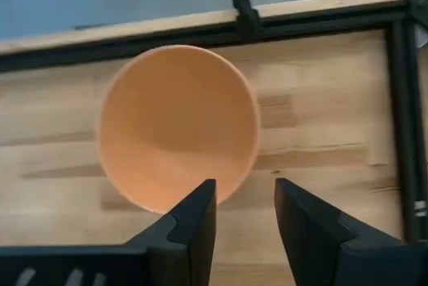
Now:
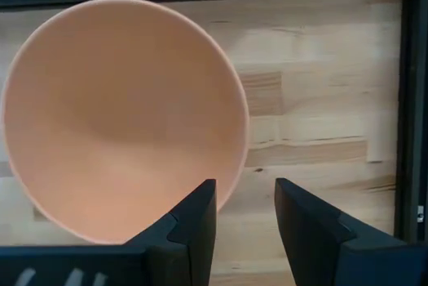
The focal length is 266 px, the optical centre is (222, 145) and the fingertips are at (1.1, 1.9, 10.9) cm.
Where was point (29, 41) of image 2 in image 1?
[116, 78]
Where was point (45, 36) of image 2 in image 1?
[128, 75]
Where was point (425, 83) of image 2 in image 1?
[410, 97]
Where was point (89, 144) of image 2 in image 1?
[154, 151]
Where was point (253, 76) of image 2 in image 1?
[269, 98]
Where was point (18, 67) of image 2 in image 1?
[109, 99]
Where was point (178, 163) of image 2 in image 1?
[211, 165]
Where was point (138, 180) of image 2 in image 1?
[183, 178]
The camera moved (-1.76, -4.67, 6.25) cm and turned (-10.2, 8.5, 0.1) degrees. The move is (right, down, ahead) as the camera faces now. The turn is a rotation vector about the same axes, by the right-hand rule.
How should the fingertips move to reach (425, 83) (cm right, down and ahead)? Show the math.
Same point in image 1: (410, 97)
Lens distortion: small
With the camera's turn undone = (410, 97) rotated by (10.2, -8.5, -0.1) degrees = (363, 52)
Disparity in x = 363 − 425 = -62 px
Pixels from centre = 363 − 222 = 141 px
Depth = (focal length × move right − pixels from centre × move ahead) / disparity = (266 × (-1.76) − 141 × 6.25) / (-62) = (-468.16 − 881.25) / (-62) = -1349.41 / (-62) = 21.8 cm
Right of the camera ≈ 16.9 cm
Down from the camera ≈ -5.1 cm
Offset = (right, down, depth) − fingertips = (16.9, -5.1, 21.8) − (1.1, 1.9, 10.9) = (15.8, -7.0, 10.9) cm
Between the fingers? no
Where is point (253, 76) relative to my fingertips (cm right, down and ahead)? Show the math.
Same point in image 1: (269, 98)
Lens distortion: small
With the camera's turn undone = (269, 98) rotated by (10.2, -8.5, -0.1) degrees = (230, 48)
Disparity in y = 48 − 76 = -28 px
Pixels from centre = 48 − 145 = -97 px
Depth = (focal length × move down − pixels from centre × move ahead) / disparity = (266 × (-4.67) − (-97) × 6.25) / (-28) = (-1242.22 − (-606.25)) / (-28) = -635.97 / (-28) = 22.7 cm
Right of the camera = (x − centre x) × depth / focal length = (253 − 222) × 22.7 / 266 = 2.6 cm
Down from the camera = (y − centre y) × depth / focal length = (76 − 145) × 22.7 / 266 = -5.9 cm
Offset = (right, down, depth) − fingertips = (2.6, -5.9, 22.7) − (1.1, 1.9, 10.9) = (1.5, -7.8, 11.8) cm
Between the fingers? no
